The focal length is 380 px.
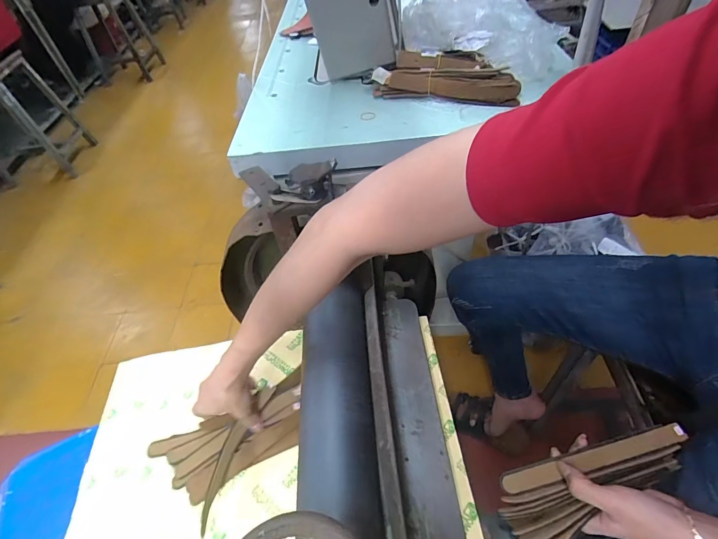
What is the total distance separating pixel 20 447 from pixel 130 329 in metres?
0.399

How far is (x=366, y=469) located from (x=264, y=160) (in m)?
0.401

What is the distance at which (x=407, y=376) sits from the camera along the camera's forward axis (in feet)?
1.528

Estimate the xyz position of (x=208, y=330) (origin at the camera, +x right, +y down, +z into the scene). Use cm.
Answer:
(-49.5, 19.9, 124.7)

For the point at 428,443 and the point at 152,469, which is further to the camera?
the point at 152,469

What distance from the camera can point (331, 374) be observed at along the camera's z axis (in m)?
0.404

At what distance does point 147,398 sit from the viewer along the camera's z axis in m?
0.596

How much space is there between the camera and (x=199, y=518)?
475 mm

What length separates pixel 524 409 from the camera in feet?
2.707

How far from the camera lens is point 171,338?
1.237m

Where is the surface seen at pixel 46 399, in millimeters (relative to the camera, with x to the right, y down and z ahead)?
(-879, 366, 1068)

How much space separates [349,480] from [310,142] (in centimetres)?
40.8

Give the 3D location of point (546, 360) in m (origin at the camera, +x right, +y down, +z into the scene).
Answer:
(0.514, 0.248, 1.038)

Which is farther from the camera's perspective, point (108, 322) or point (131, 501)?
point (108, 322)

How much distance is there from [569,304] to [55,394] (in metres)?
1.320

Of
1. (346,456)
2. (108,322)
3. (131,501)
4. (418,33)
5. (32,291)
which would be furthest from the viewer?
(32,291)

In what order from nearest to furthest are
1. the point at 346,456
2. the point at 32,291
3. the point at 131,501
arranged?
the point at 346,456 < the point at 131,501 < the point at 32,291

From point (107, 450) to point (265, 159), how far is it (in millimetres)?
486

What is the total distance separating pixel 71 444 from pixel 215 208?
1141 mm

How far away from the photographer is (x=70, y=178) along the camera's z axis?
6.792ft

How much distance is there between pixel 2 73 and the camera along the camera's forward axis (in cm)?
172.5

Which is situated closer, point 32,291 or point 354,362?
point 354,362

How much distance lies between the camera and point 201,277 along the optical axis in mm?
1324
